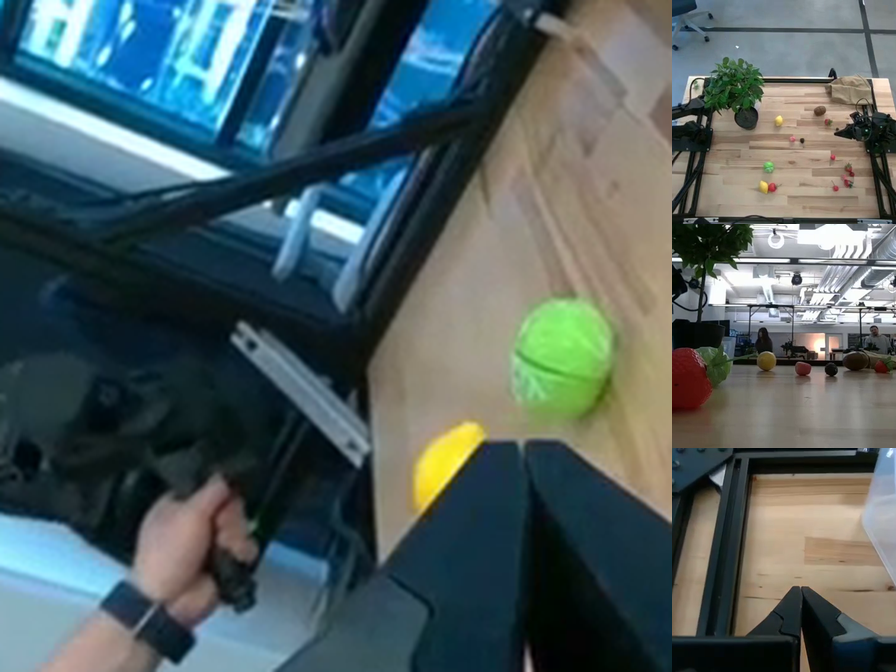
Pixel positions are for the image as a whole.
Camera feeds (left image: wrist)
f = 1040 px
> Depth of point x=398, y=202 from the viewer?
0.864 metres.
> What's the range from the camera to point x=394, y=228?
0.856 metres.
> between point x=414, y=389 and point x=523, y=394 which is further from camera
Point x=414, y=389.
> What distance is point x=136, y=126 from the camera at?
3.659 metres.
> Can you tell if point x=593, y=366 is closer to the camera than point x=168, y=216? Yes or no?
Yes.
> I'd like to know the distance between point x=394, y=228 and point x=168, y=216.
0.186 metres.
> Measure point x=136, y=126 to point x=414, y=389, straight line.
3.133 metres.
